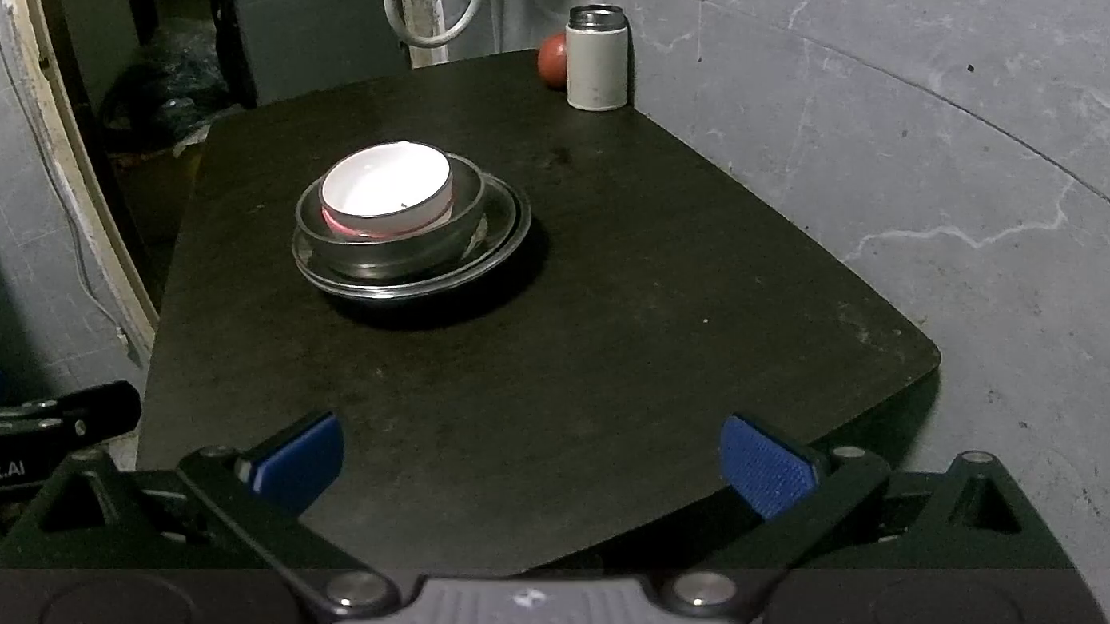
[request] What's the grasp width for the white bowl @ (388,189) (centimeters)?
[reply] 8.5 centimeters
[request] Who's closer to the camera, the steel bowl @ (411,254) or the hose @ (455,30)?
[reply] the steel bowl
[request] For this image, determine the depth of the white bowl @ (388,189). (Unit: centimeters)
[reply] 36.4 centimeters
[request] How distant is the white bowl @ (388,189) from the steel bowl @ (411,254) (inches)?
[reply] 1.9 inches
